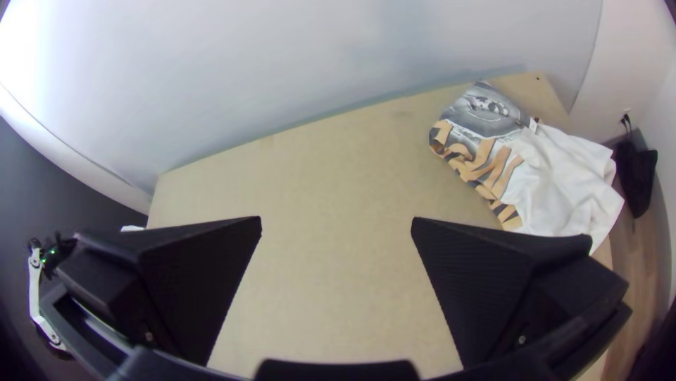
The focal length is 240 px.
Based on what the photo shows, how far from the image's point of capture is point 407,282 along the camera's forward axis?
0.958 feet

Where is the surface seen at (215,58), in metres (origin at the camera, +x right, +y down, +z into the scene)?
(-0.239, -0.202, 0.397)

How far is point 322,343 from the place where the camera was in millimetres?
291

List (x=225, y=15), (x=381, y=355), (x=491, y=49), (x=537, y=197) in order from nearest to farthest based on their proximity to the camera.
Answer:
(x=537, y=197) → (x=381, y=355) → (x=225, y=15) → (x=491, y=49)

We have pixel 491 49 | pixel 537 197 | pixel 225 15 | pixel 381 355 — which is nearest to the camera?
pixel 537 197

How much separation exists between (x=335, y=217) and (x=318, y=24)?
0.321 meters

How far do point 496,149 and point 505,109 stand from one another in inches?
2.98

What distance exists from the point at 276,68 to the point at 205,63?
0.151 meters

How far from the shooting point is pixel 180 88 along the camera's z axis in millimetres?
450

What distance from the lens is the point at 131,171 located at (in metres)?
0.764

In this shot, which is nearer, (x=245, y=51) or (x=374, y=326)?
(x=374, y=326)

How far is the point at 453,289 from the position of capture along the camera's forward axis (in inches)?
2.70

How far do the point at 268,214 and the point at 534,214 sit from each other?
42.9 centimetres

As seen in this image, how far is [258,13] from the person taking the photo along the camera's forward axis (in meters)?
0.330

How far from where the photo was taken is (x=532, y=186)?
205 mm

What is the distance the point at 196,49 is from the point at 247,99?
6.56 inches

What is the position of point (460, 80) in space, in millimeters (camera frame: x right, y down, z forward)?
(259, -174, 449)

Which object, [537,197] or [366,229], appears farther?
[366,229]

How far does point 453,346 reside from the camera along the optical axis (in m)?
0.220

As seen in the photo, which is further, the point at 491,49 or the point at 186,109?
the point at 186,109

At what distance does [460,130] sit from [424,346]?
0.293 m

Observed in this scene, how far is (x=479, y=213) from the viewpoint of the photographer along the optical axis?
291 millimetres

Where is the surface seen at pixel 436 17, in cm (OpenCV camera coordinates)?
(16.8, -24.6, 33.7)
